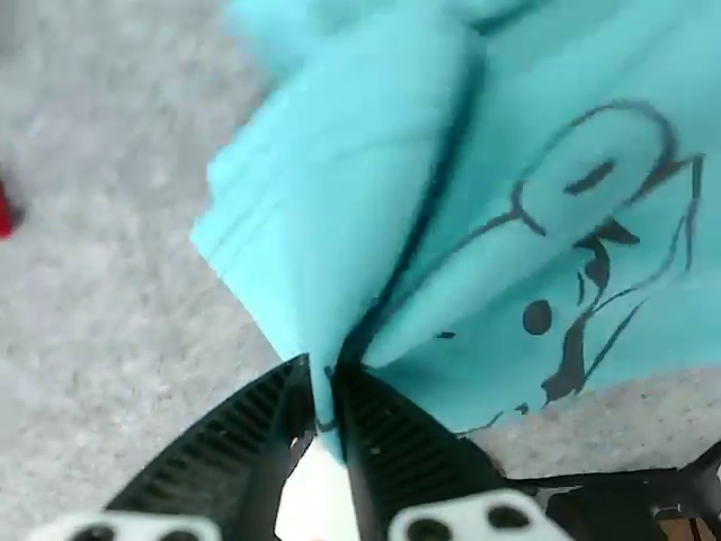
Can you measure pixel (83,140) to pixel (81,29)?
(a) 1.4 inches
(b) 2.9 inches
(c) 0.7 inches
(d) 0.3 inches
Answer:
(a)
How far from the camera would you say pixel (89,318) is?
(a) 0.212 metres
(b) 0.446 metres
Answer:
(a)
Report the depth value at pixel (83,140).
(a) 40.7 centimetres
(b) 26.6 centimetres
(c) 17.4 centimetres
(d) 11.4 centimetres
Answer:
(c)
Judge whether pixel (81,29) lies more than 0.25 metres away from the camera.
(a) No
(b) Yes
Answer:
(a)
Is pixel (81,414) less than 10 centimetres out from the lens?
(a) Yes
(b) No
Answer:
(b)
